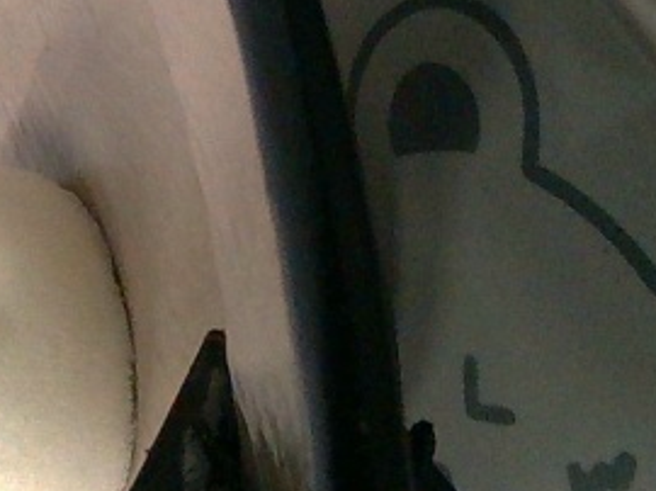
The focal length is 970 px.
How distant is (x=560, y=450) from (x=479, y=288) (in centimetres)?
2.1

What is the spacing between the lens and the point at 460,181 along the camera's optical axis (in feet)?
0.42

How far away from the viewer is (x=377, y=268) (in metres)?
0.06

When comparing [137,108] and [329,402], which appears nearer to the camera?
[329,402]

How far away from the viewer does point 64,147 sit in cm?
15.8

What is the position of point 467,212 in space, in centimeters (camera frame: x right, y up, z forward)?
(1.7, 0.4, 12.8)

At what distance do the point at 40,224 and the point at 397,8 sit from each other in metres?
0.06

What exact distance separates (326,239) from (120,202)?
0.09 metres

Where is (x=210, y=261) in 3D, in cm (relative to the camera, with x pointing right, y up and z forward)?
(-1.4, -0.2, 11.8)

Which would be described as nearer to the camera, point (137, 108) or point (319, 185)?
point (319, 185)

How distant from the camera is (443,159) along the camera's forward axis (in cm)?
13.1

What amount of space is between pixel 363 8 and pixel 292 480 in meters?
0.09

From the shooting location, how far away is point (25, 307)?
13.3cm

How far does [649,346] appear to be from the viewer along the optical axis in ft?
0.36

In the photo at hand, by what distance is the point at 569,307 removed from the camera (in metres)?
0.12

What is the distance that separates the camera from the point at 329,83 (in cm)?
6.1

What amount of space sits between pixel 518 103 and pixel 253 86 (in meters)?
0.06

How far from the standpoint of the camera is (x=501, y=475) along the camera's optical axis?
0.13 metres

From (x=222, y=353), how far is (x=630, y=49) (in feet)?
0.18

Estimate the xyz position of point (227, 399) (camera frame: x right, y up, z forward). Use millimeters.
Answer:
(-9, -13, 86)
